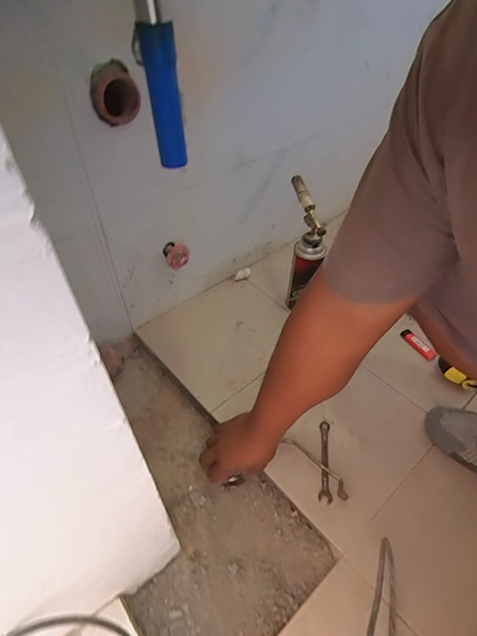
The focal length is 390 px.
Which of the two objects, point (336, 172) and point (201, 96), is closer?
point (201, 96)

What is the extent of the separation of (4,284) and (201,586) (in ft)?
1.787

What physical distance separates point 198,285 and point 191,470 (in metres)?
0.412

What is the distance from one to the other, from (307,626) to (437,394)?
18.14 inches

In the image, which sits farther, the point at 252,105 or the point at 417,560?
the point at 252,105

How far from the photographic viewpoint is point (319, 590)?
20.63 inches

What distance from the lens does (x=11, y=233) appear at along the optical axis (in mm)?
157

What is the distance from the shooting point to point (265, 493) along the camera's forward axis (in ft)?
2.097

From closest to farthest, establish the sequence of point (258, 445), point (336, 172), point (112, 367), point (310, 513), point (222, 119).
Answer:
point (258, 445) → point (310, 513) → point (222, 119) → point (112, 367) → point (336, 172)

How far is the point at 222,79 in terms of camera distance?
623 millimetres

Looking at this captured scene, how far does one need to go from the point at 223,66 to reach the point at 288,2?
195 millimetres

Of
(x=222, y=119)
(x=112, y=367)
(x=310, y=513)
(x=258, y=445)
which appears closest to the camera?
(x=258, y=445)

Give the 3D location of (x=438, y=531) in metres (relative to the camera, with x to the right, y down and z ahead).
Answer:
(0.307, 0.328, 0.596)

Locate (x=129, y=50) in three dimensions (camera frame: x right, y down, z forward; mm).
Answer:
(-152, -375, 545)

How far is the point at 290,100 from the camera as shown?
2.632 ft

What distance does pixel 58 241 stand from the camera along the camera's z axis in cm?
58.8

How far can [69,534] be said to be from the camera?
0.342m

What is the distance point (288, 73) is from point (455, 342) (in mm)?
598

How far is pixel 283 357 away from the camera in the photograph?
458 millimetres

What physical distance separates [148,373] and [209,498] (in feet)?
0.936

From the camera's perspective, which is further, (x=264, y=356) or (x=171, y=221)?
(x=264, y=356)

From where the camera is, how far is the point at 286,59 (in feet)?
2.415

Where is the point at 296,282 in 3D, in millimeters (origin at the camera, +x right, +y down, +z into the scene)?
(125, -77, 831)
